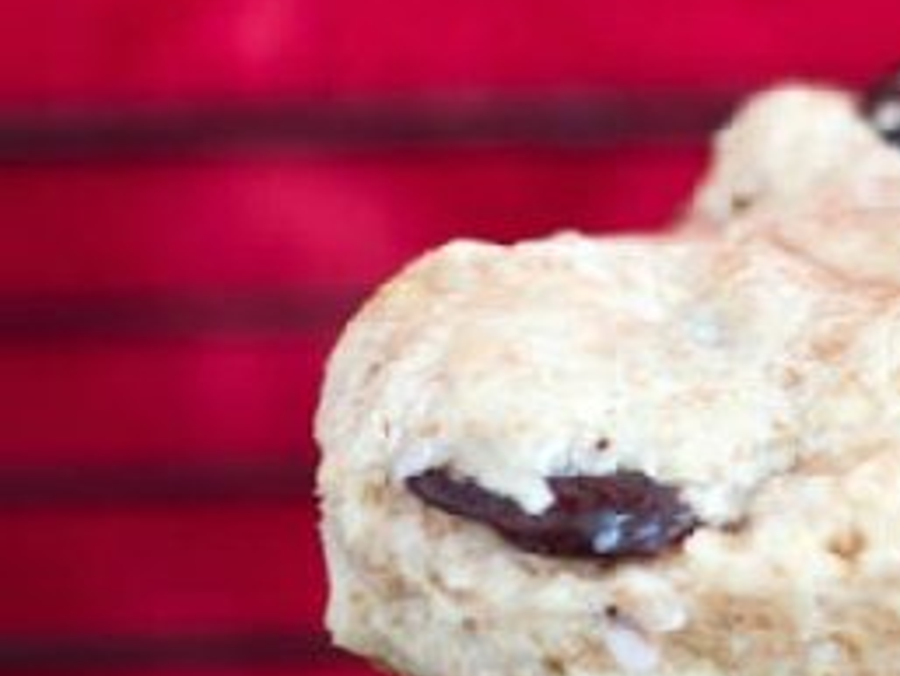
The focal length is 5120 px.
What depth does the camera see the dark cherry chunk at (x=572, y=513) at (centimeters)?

28.6 centimeters.

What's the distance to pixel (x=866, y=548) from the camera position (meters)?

0.283 meters.

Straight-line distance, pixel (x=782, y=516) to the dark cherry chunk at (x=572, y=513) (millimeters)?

12 millimeters.

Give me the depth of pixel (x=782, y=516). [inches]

11.2 inches.

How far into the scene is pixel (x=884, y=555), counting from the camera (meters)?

0.282 meters.

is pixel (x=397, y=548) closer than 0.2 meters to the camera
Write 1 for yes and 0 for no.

0

